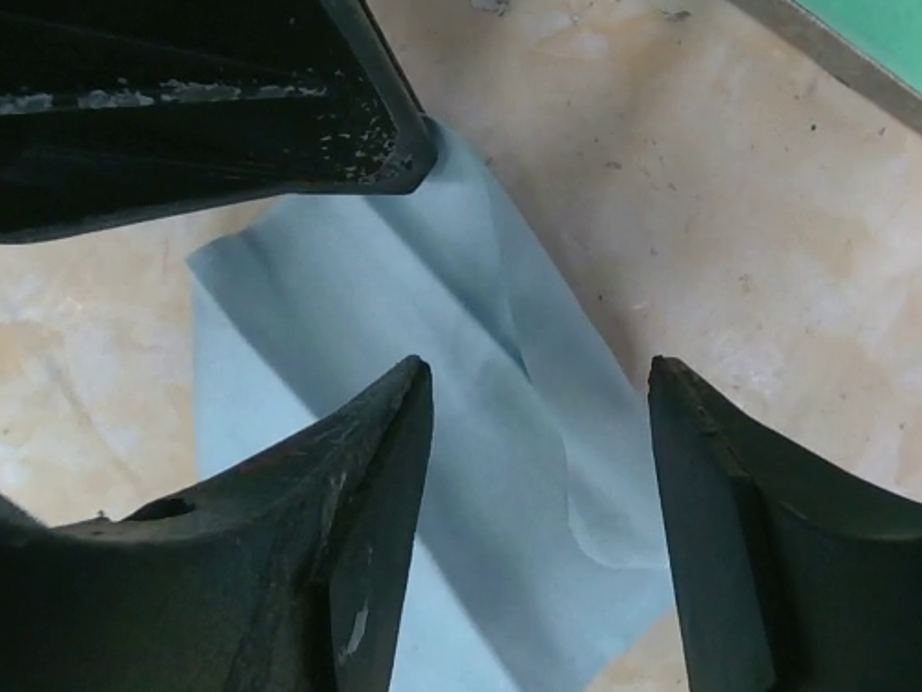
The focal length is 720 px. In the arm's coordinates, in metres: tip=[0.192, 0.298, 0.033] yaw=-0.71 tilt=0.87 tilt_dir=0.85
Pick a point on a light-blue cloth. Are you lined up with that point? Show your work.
Light-blue cloth: at (540, 575)
Where the gripper would land, going straight down: (544, 358)
Gap right in the picture ≈ 0.000 m
Gap up in the picture ≈ -0.053 m
Picture right, in the arm's axes = (cos(yaw), sin(yaw)) = (cos(-0.71), sin(-0.71)) = (0.758, -0.652)
Picture up, in the arm's axes = (-sin(yaw), cos(yaw)) = (0.652, 0.758)
Move = gap right · picture right + gap up · picture up = 0.000 · (0.758, -0.652) + (-0.053) · (0.652, 0.758) = (-0.035, -0.040) m
New position = tip + move = (0.192, 0.298) + (-0.035, -0.040) = (0.157, 0.258) m
Distance to move = √((-0.035)² + (-0.040)²) = 0.053 m
Lined up (within 0.02 m)? 0.053 ≥ 0.02, so no
